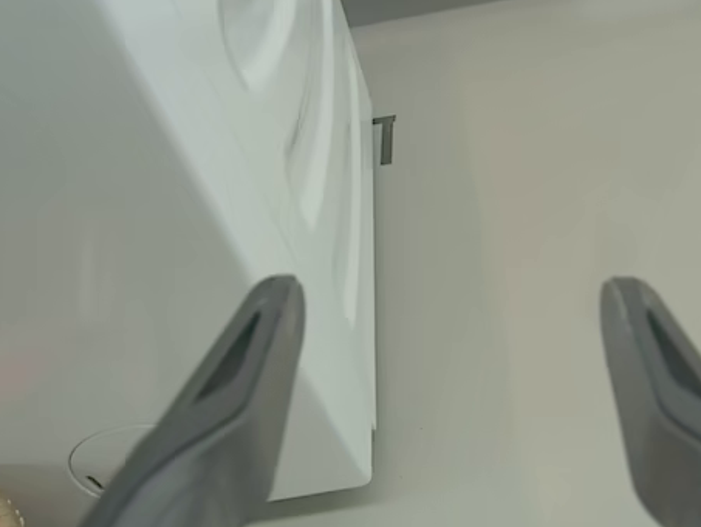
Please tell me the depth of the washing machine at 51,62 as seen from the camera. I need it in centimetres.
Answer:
25.0 cm.
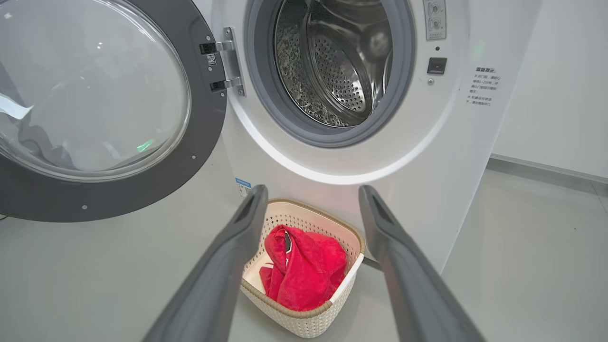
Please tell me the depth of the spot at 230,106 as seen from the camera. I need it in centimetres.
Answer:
54.2 cm.
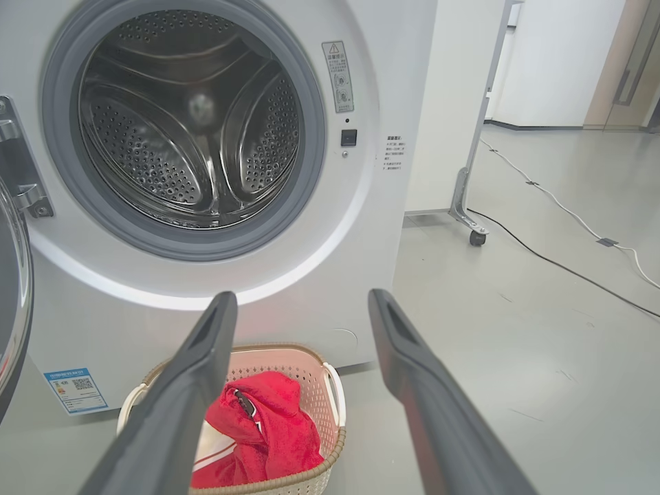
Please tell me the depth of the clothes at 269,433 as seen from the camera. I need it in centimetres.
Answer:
40.3 cm.
